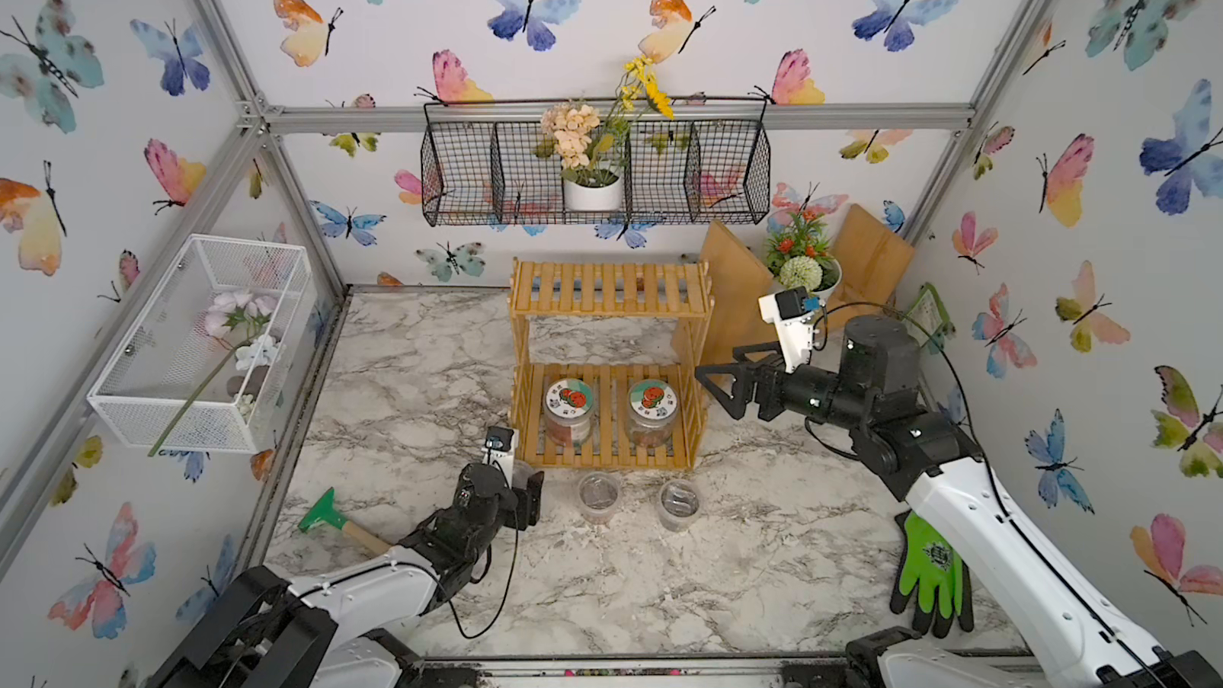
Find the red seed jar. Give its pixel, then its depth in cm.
(600, 496), 87.3 cm
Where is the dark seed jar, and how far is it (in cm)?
(679, 500), 87.3 cm
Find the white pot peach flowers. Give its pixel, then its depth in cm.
(593, 171), 91.3 cm
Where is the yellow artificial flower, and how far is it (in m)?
(641, 81), 0.834 m
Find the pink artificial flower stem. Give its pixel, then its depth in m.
(250, 311), 0.754 m
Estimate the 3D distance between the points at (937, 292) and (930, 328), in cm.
7.0
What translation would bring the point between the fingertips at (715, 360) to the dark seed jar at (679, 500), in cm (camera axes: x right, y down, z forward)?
-2.4, 21.7, 13.9
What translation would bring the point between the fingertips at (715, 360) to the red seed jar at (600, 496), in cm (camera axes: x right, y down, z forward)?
-14.4, 21.1, 13.9
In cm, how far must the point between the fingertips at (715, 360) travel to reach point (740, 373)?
9.6
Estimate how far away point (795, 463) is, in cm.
97.6
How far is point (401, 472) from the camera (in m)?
0.964
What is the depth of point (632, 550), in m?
0.884
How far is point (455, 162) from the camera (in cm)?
100.2
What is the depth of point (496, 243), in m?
1.178
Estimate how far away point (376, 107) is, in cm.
96.2
